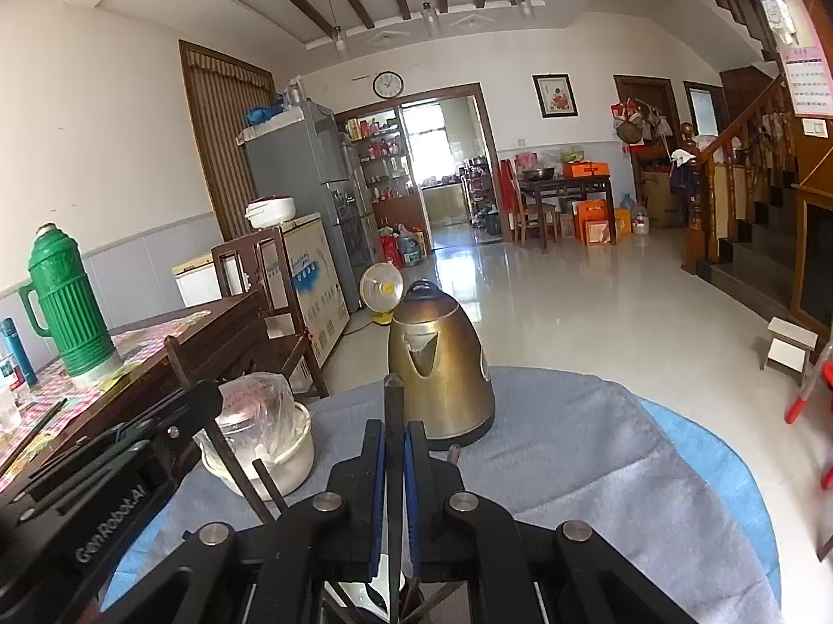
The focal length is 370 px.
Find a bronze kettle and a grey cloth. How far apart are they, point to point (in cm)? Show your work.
Bronze kettle: at (435, 350), depth ≈ 45.9 cm
Grey cloth: at (571, 447), depth ≈ 43.8 cm
Difference across the image ≈ 23.1 cm
Depth difference = 45.9 - 43.8 = 2.1 cm
Straight-line distance = √(difference across the image² + depth difference²) = √(23.1² + 2.1²) = 23.2 cm
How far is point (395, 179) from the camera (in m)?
4.227
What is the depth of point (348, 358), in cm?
224.5
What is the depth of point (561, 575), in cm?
5.7
